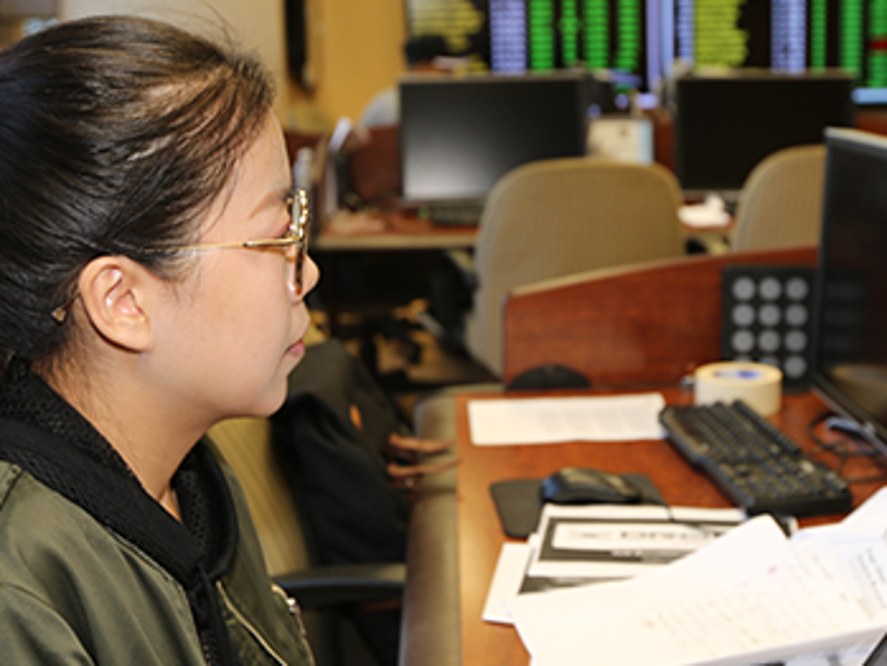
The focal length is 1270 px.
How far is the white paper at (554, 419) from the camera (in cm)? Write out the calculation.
Edges: (468, 424), (659, 416)
Real size ≈ 29.2 cm
Apparent size = sqrt((659 - 468)^2 + (424 - 416)^2) = 191 px
Depth = focal length * real size / apparent size = 1270 * 29.2 / 191 = 194.2 cm
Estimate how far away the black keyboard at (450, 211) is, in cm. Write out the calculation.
Edges: (418, 211), (482, 211)
Real size ≈ 21.9 cm
Apparent size = 482 - 418 = 64 px
Depth = focal length * real size / apparent size = 1270 * 21.9 / 64 = 434.6 cm
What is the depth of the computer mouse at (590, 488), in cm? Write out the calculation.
Edges: (541, 490), (638, 490)
Real size ≈ 11.7 cm
Apparent size = 638 - 541 = 97 px
Depth = focal length * real size / apparent size = 1270 * 11.7 / 97 = 153.2 cm
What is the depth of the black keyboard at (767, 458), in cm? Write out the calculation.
Edges: (677, 406), (819, 514)
Real size ≈ 22.8 cm
Apparent size = sqrt((819 - 677)^2 + (514 - 406)^2) = 178 px
Depth = focal length * real size / apparent size = 1270 * 22.8 / 178 = 162.7 cm
